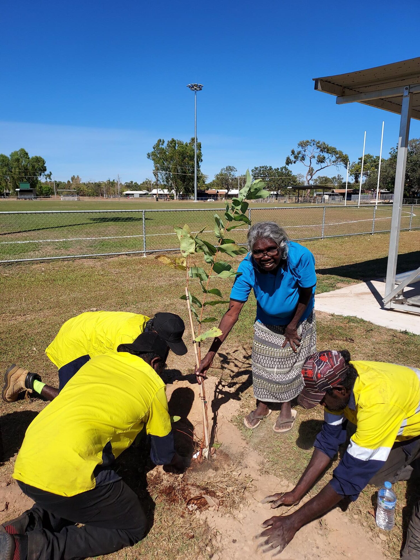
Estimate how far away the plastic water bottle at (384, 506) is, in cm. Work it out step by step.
Endpoints: (388, 481), (384, 530)
Physical span ≈ 29.7 cm
Span in the image = √((388 - 384)² + (530 - 481)²) = 49 px
Focal length ≈ 390 px
Depth = focal length × physical span / span in the image = 390 × 29.7 / 49 = 236.4 cm
